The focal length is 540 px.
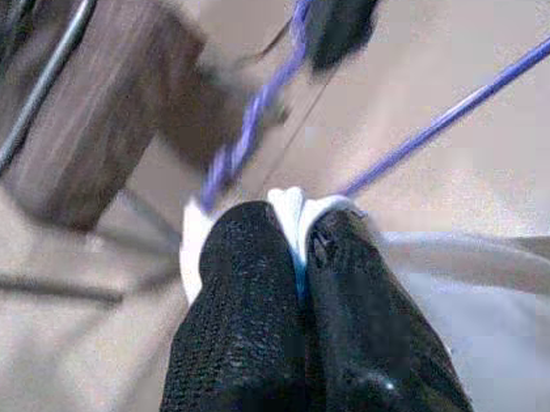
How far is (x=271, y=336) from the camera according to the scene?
6.1 centimetres

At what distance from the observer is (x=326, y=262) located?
0.07 metres

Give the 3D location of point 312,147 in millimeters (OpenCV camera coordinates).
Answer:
(74, -115, 1039)

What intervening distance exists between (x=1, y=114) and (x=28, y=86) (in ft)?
0.24

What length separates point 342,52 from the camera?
286 mm

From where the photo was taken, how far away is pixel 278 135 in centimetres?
108.8

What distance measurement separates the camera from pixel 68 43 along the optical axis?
2.727 ft

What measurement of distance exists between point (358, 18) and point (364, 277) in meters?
0.23

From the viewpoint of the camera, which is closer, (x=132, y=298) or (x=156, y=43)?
(x=156, y=43)

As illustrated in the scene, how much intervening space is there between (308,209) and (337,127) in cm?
95.3

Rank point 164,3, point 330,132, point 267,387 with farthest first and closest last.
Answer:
point 330,132
point 164,3
point 267,387

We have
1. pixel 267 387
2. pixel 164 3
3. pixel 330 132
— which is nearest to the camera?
pixel 267 387

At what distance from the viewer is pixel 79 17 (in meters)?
0.83

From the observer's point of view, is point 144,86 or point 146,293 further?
point 146,293

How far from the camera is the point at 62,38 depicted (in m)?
0.83

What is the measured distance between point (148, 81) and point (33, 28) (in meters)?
0.28

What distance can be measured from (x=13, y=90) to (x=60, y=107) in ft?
0.50

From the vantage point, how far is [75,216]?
828 mm

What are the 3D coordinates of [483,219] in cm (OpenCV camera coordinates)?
(33.0, 2.1, 85.1)

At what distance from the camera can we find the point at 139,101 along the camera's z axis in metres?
0.82

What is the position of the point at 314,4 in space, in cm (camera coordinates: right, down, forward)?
(2.2, -10.8, 28.1)

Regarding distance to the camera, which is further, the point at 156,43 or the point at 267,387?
the point at 156,43

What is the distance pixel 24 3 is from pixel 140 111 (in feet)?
1.21
